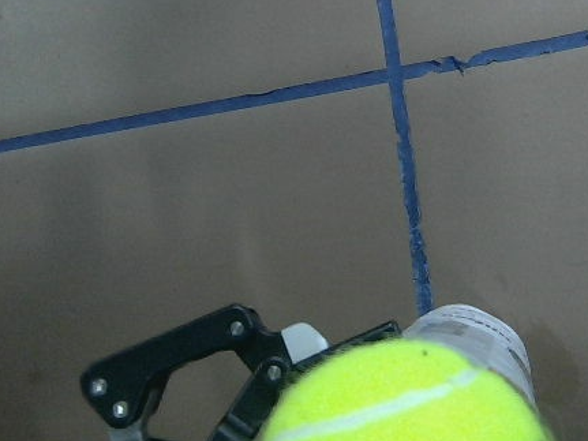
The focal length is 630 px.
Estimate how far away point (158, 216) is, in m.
0.460
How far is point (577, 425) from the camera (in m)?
0.367
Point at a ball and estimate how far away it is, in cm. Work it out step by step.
Location: (396, 403)
Opposite edges: (280, 403), (528, 403)
Size in the image = 528 - 280 = 248 px
Physical size ≈ 4.8 cm
Depth = focal length × physical size / size in the image = 630 × 4.8 / 248 = 12.2 cm
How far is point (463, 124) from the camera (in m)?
0.413
